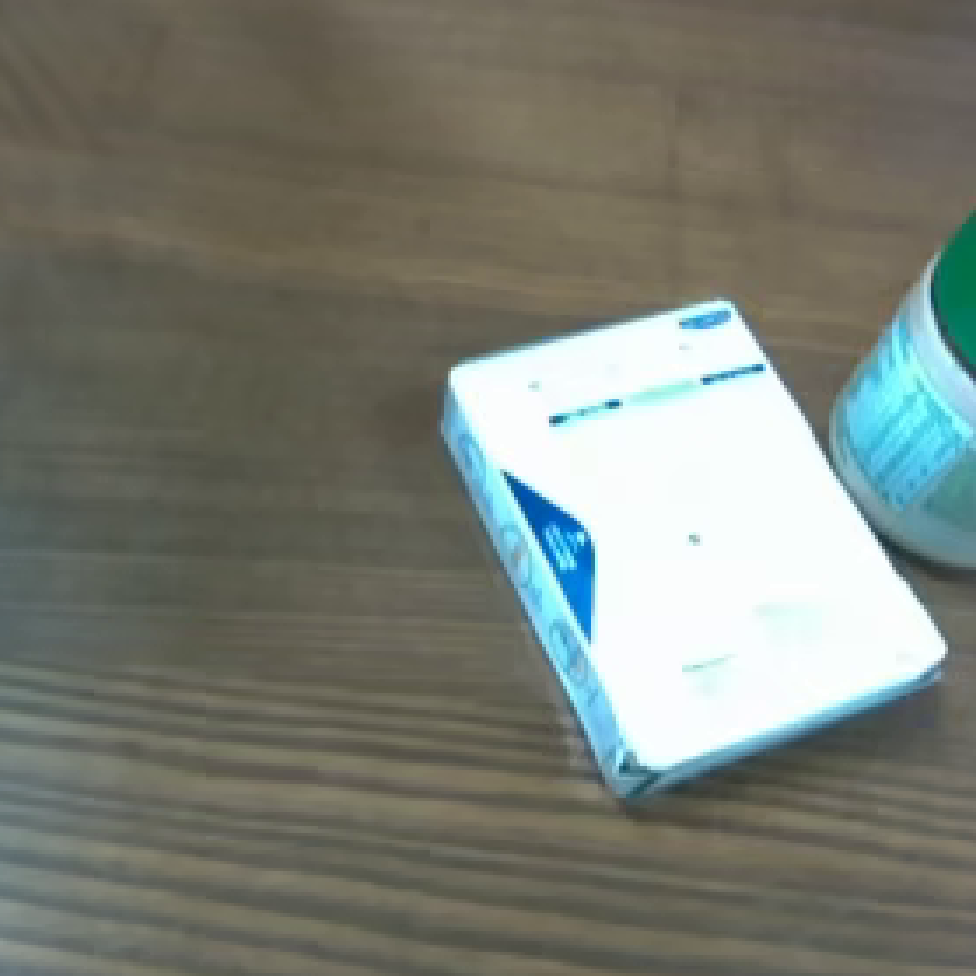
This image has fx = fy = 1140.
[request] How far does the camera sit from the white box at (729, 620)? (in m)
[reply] 0.252 m
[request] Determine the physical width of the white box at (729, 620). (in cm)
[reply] 8.1 cm
